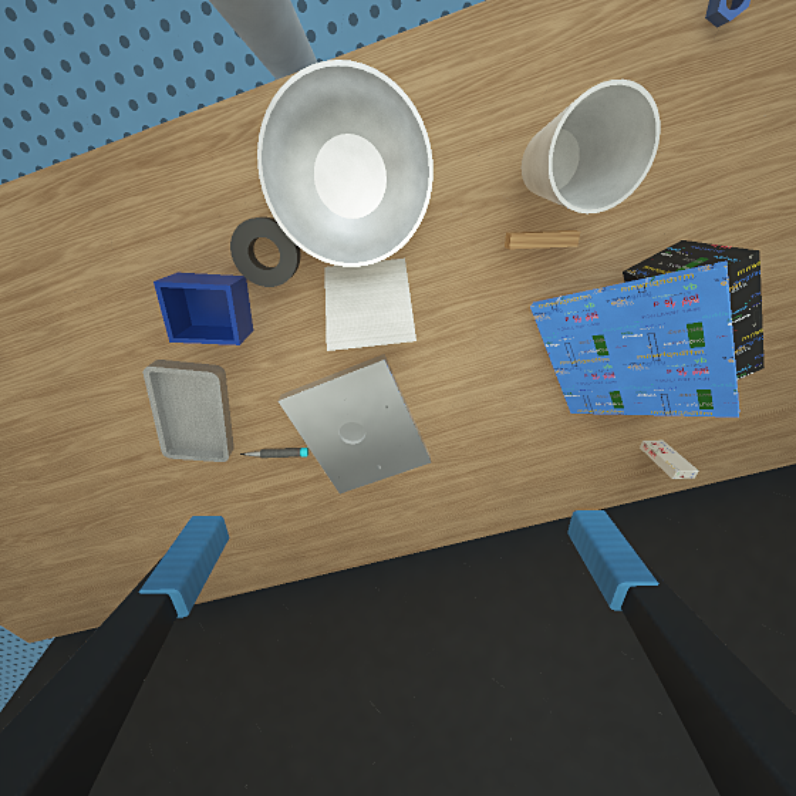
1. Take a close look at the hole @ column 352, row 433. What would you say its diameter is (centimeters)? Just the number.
4
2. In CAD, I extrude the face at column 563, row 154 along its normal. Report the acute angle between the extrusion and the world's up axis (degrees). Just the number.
0
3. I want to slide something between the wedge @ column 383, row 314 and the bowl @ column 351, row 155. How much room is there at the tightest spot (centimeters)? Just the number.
2
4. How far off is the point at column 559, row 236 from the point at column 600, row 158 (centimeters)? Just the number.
7
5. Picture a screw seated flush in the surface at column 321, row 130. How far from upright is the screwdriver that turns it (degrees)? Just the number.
29
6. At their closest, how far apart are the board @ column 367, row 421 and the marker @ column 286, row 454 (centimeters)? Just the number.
1
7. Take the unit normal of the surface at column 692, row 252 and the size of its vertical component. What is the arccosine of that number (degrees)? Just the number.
90
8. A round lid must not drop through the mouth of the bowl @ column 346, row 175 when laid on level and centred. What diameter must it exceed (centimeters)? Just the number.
15
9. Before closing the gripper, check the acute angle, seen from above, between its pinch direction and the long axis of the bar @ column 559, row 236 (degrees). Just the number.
1
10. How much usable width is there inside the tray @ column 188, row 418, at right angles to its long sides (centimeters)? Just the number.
7
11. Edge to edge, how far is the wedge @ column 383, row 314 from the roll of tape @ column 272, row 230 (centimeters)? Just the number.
3
